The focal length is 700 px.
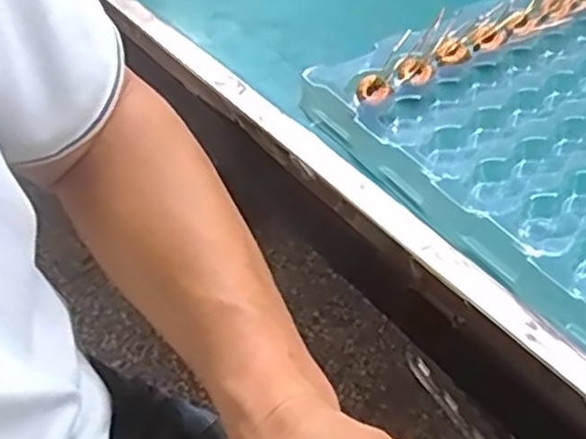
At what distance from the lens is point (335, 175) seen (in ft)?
1.29

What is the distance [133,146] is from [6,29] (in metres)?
0.09

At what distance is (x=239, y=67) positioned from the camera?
484mm

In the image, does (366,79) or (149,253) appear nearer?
(149,253)

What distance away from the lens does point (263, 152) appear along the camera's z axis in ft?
1.46

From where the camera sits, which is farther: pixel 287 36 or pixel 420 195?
pixel 287 36

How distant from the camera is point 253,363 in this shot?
301 mm

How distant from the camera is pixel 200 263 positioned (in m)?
0.34

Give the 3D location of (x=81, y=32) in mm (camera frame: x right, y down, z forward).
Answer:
(-98, -87, 336)

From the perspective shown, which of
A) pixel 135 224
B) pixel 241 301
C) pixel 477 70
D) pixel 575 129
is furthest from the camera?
pixel 477 70

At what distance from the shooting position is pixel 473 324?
0.33m

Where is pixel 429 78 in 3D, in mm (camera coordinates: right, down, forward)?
(87, -90, 437)

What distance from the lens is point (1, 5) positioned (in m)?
0.30

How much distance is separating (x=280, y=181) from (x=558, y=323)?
7.75 inches

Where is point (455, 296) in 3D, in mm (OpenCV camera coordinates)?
(78, 37, 329)

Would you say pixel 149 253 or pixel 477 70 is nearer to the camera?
pixel 149 253

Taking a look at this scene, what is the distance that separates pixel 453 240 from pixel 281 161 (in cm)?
12.3

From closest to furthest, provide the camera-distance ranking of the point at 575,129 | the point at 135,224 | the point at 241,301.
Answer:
the point at 241,301 → the point at 135,224 → the point at 575,129

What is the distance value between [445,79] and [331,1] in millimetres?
156

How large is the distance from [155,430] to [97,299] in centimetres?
9.9

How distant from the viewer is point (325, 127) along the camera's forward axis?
1.408ft

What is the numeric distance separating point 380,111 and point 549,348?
0.18 m

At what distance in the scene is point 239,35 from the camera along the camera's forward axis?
52.2 centimetres
